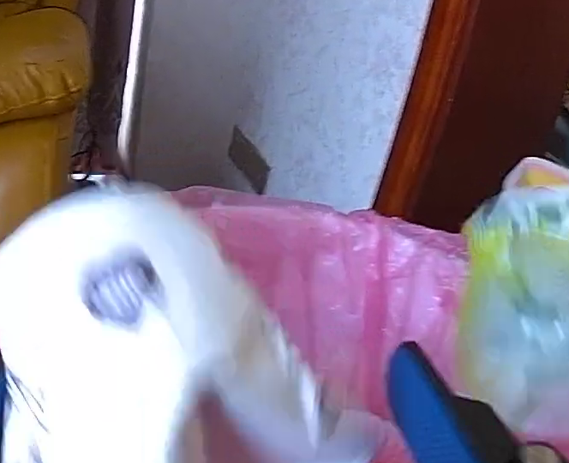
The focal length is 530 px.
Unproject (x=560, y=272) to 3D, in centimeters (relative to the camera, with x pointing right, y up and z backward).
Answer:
(7.2, -1.1, -12.3)

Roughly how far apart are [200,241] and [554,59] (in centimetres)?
75.3

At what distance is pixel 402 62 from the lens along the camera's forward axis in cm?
70.6

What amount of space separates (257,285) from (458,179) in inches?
21.17

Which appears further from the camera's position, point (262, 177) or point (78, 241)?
point (262, 177)

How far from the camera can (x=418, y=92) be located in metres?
0.67

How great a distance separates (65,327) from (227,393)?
0.03 m

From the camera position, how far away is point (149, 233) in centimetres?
8.4

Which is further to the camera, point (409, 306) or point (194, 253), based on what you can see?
point (409, 306)

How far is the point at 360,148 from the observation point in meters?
0.82

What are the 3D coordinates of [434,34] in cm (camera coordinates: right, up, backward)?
(19.9, 24.8, -63.0)

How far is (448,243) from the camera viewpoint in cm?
25.5

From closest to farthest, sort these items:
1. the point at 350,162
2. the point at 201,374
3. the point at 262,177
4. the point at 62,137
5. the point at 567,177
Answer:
the point at 201,374
the point at 567,177
the point at 62,137
the point at 350,162
the point at 262,177

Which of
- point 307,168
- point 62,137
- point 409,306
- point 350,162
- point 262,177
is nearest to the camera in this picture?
point 409,306

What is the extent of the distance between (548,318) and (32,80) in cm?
67.8

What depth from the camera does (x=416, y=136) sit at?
2.234 feet

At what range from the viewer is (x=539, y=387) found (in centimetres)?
13.0

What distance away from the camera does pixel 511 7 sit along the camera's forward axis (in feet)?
1.94

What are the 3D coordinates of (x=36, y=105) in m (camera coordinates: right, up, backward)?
(-0.324, 0.166, -0.629)

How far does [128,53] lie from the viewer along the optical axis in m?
1.42

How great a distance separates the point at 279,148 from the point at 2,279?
1.04 meters

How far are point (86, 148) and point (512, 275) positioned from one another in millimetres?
1565

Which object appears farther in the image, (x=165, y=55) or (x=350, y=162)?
(x=165, y=55)
